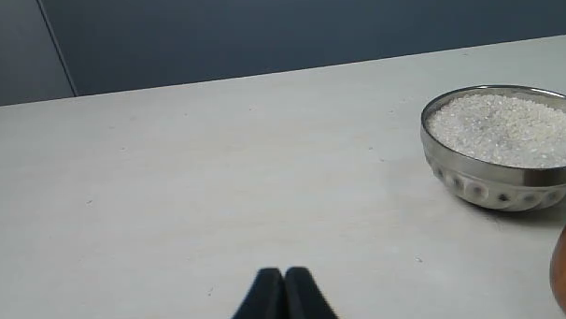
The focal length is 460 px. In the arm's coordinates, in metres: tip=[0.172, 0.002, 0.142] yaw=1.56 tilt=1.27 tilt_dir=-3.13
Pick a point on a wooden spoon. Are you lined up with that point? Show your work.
Wooden spoon: pixel (564, 262)
Where the gripper would land if it went straight down: below the picture
Gap right in the picture ≈ 0.159 m
Gap up in the picture ≈ 0.111 m
Picture right, in the arm's axes = (cos(yaw), sin(yaw)) = (cos(1.56), sin(1.56)) = (0.011, 1.000)
Picture up, in the arm's axes = (-sin(yaw), cos(yaw)) = (-1.000, 0.011)
Move = gap right × picture right + gap up × picture up = 0.159 × (0.011, 1.000) + 0.111 × (-1.000, 0.011) = (-0.109, 0.160) m
Goal = tip + move = (0.172, 0.002) + (-0.109, 0.160) = (0.063, 0.162) m
Length of the move = √((-0.109)² + 0.160²) = 0.194 m
Lined up (within 0.02 m)? 0.194 ≥ 0.02, so no
